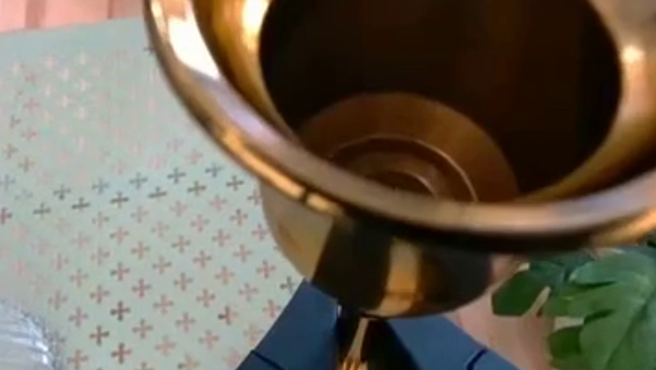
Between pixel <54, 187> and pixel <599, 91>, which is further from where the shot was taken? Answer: Pixel <54, 187> is the more distant one.
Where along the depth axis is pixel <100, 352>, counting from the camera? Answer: 21.2 cm.
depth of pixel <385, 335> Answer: 8.5 cm or so.
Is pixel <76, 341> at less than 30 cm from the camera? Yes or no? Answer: Yes
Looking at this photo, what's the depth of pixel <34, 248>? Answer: Close to 23.2 cm.
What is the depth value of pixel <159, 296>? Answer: About 22.3 cm from the camera.
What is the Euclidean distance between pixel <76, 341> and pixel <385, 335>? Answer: Close to 16.7 cm.
